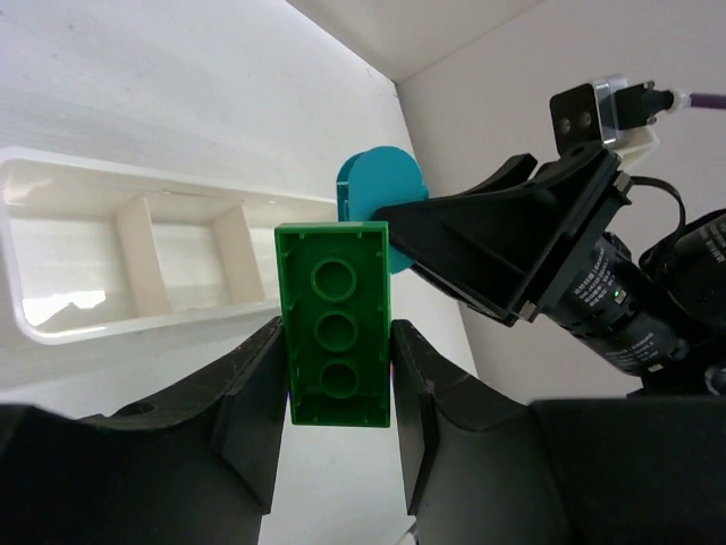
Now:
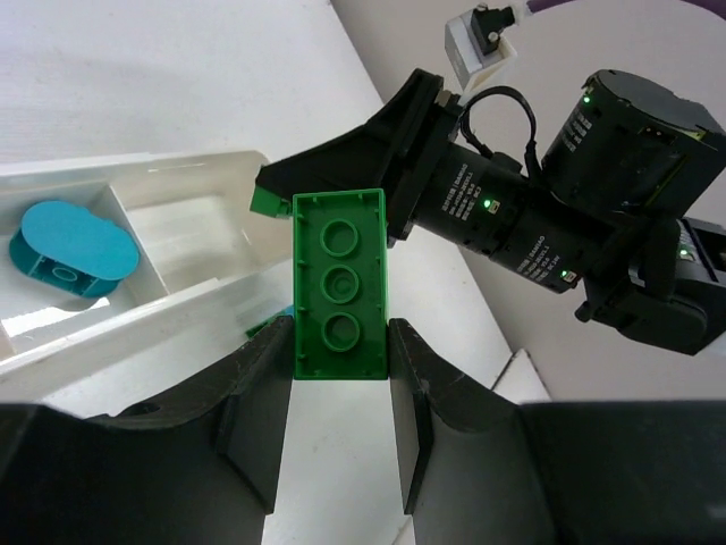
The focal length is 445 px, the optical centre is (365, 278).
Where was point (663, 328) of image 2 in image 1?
moved
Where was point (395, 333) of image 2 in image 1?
on the gripper
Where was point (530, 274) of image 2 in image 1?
moved
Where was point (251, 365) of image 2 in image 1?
on the gripper
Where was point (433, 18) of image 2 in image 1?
[480, 128]
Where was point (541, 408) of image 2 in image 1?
on the gripper
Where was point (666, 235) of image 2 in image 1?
moved
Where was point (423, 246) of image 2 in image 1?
[437, 314]
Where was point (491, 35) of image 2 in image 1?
moved
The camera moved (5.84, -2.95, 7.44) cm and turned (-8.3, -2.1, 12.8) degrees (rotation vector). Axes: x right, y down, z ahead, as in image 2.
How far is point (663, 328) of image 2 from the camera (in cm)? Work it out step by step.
In image 1: it moved, so can't triangulate
Depth by eye ≈ 24.5 cm
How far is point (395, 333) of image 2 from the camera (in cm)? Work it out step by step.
In image 1: it moves with the camera, so can't triangulate
Depth by eye ≈ 13.1 cm
